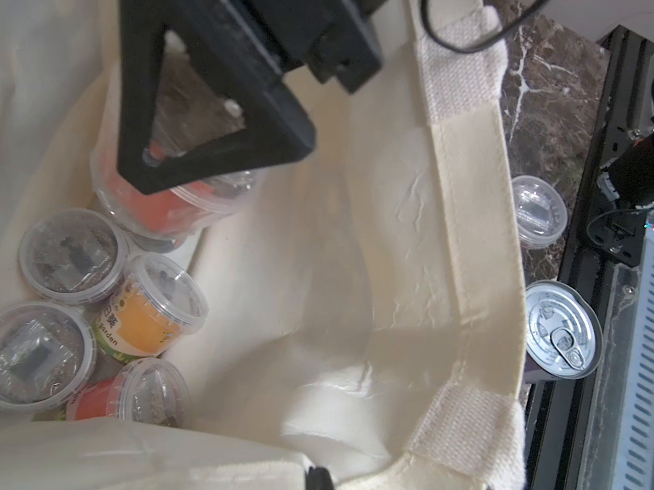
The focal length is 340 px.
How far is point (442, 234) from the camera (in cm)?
16.0
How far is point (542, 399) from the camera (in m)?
0.34
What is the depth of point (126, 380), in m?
0.20
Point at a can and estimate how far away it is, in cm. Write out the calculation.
Location: (563, 334)
Endpoints: (561, 379), (564, 284)
Size in the image = √((564 − 561)² + (379 − 284)²) = 95 px
Actual size ≈ 7.4 cm
Depth = focal length × actual size / size in the image = 340 × 7.4 / 95 = 26.5 cm
